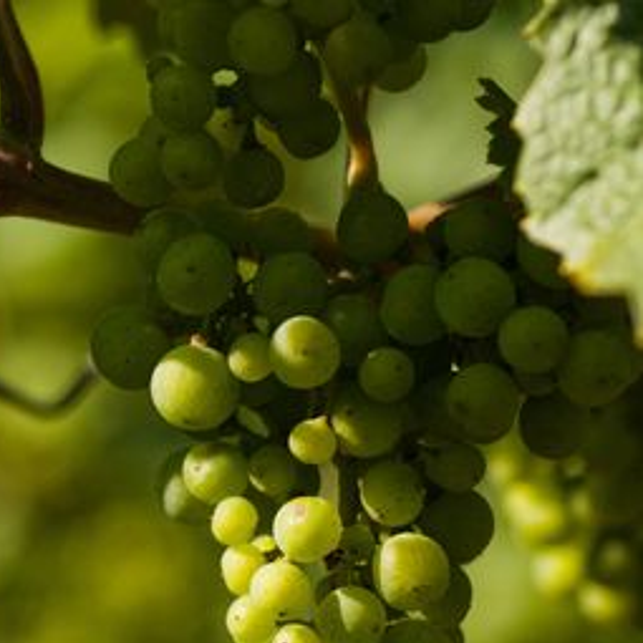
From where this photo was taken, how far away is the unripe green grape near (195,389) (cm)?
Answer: 50.9 cm
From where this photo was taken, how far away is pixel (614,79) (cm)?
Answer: 48.0 cm
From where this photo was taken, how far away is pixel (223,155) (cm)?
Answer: 53.0 cm
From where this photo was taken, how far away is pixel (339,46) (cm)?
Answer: 52.9 cm
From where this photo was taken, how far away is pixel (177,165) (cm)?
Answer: 52.5 cm
